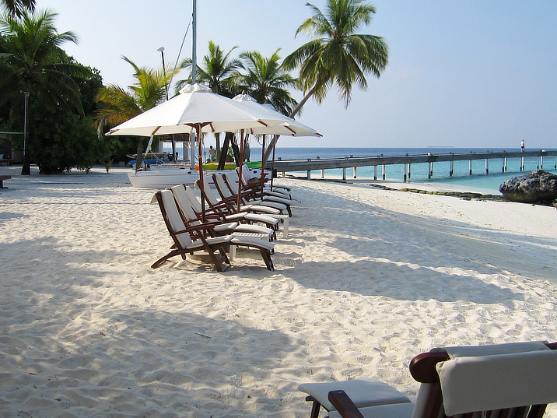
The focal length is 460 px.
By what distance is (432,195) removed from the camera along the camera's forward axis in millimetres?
21107

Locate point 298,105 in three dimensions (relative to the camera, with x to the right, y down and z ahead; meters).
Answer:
(0.96, -5.01, 22.51)

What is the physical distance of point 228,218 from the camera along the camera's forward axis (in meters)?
6.97

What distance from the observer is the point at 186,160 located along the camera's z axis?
2065 cm

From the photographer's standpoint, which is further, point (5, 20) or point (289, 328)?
point (5, 20)

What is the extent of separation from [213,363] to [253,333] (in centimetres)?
58

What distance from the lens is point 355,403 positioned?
200 cm

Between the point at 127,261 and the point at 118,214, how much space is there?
4255mm

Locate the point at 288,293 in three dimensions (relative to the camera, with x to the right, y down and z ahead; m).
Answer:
(0.10, 0.86, 4.73)

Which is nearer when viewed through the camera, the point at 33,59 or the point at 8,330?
the point at 8,330

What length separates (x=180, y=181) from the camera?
53.1 feet

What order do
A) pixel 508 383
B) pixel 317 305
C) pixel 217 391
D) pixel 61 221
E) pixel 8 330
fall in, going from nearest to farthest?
pixel 508 383, pixel 217 391, pixel 8 330, pixel 317 305, pixel 61 221

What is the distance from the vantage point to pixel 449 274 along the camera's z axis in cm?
562

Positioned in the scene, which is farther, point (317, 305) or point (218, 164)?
point (218, 164)

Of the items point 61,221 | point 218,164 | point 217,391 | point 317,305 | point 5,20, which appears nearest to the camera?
point 217,391

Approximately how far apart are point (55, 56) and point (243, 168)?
14.0 metres

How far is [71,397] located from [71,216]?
7444mm

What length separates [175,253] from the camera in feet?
18.5

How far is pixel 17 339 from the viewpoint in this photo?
3.42m

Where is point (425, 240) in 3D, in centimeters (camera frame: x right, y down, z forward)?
(257, 54, 812)

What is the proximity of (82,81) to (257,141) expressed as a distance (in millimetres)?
14477

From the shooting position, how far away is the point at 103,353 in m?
3.25

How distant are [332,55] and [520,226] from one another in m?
12.0
